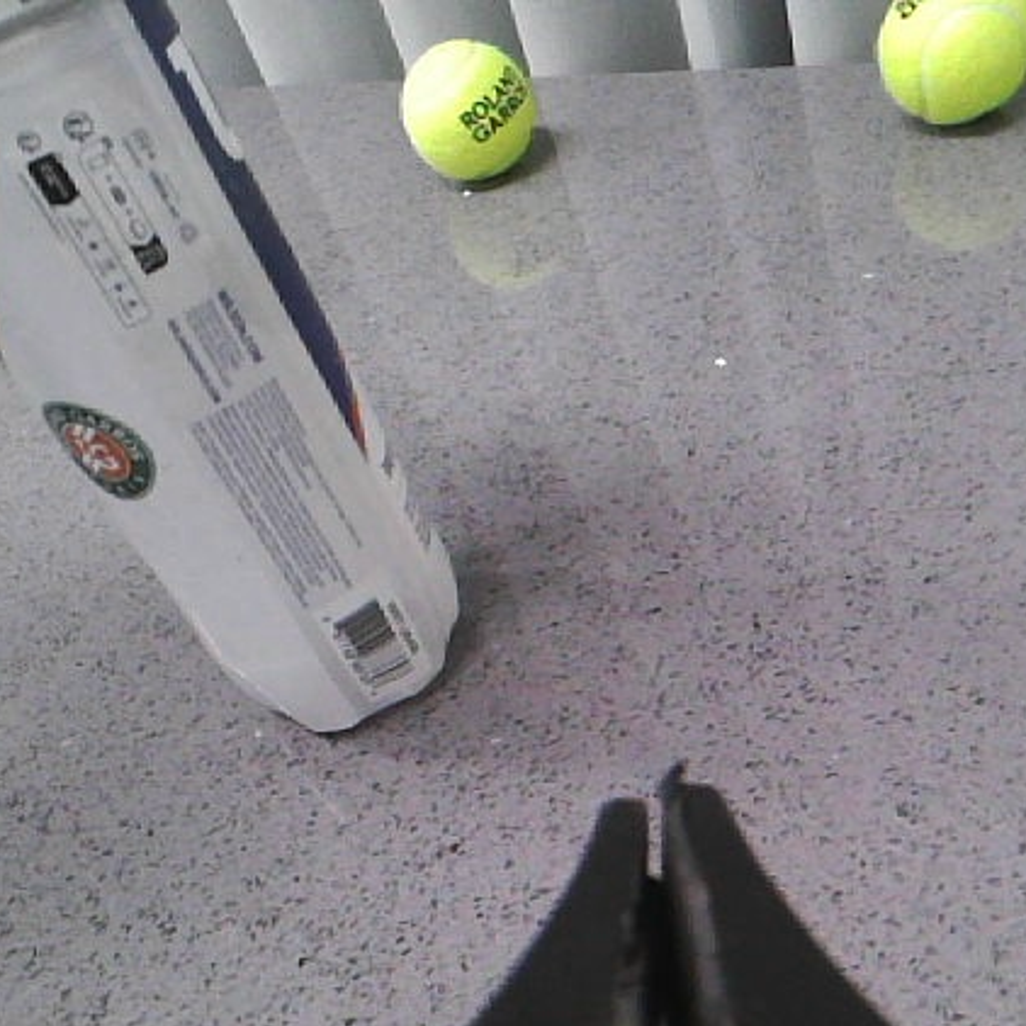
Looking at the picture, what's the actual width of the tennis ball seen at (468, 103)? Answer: ~6.5 cm
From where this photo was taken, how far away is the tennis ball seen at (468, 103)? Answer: ~58.3 cm
